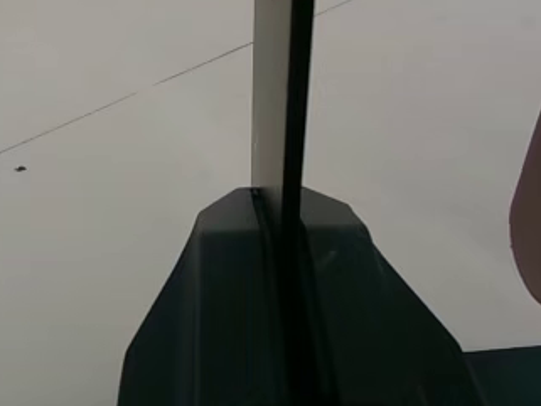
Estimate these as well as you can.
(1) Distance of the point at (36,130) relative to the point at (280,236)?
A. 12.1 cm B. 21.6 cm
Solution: B
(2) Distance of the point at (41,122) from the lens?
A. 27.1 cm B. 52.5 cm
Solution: A
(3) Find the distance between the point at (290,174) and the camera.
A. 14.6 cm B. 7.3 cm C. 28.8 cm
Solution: B
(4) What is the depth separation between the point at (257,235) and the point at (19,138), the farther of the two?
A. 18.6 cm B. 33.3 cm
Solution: A
